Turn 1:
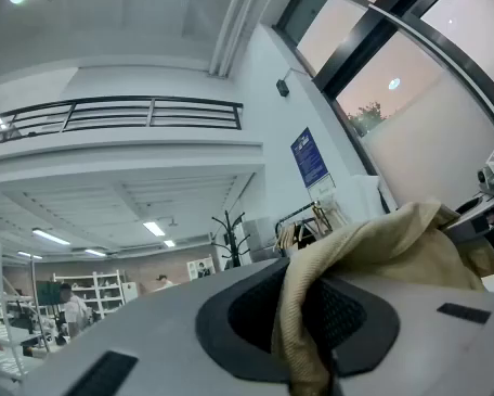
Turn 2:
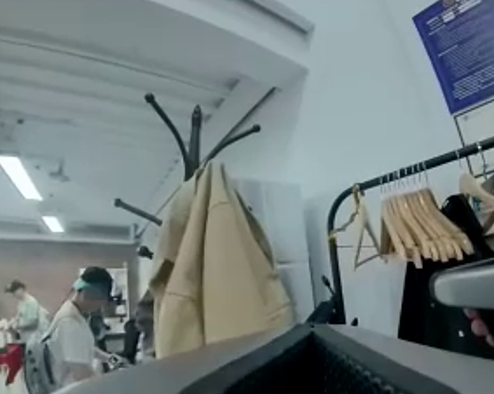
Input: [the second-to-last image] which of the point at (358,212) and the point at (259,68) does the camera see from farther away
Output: the point at (259,68)
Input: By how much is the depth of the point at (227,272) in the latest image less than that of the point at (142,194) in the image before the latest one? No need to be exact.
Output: 92 inches
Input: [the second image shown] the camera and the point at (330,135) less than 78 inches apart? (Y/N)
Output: Y
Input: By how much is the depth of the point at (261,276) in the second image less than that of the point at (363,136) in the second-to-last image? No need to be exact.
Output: 29 inches
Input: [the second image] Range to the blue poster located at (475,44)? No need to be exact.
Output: 22 inches
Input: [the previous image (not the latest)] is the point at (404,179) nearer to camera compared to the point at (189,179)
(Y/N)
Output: Y
